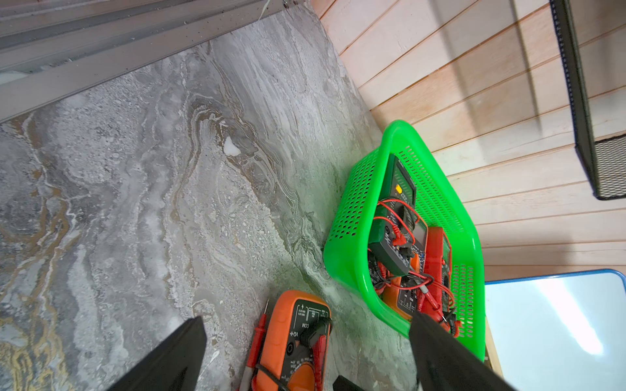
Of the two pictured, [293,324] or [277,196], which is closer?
[293,324]

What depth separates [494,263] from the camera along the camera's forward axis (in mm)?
556

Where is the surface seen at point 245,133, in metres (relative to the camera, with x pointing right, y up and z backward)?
(-0.075, 0.076, -0.265)

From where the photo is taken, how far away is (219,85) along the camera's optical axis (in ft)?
0.83

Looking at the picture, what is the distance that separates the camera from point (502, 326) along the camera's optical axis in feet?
1.45

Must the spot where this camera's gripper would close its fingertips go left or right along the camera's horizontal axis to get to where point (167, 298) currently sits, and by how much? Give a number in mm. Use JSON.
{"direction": "left", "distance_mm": 122}

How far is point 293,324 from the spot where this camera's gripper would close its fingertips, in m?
0.13

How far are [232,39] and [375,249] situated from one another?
30.5 centimetres

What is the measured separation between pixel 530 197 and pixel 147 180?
2.038 ft

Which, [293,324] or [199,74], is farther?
[199,74]

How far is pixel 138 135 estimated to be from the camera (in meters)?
0.20

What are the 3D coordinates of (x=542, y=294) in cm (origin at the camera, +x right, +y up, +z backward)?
(43.7, -16.4, -40.7)

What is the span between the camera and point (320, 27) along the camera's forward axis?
0.39 m

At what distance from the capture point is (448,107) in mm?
397

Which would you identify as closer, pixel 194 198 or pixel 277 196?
pixel 194 198

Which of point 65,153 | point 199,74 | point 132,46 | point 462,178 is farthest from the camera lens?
point 462,178

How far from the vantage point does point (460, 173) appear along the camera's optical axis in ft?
1.51

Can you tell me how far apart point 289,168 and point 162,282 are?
182mm

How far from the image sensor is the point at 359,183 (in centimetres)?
30.4

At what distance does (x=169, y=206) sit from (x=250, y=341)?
0.15m

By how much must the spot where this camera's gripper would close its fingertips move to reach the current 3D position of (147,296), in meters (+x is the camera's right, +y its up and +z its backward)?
(-0.133, -0.025, -0.087)

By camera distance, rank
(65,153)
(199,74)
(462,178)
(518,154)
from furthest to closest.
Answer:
(462,178)
(518,154)
(199,74)
(65,153)

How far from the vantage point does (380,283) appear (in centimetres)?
30.9

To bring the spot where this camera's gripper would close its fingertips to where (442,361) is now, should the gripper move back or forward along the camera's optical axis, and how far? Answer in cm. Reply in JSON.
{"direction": "back", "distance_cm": 2.3}

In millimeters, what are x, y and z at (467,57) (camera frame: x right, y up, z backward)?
(250, 210, -343)

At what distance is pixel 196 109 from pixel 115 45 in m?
0.08

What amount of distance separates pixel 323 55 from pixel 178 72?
252 mm
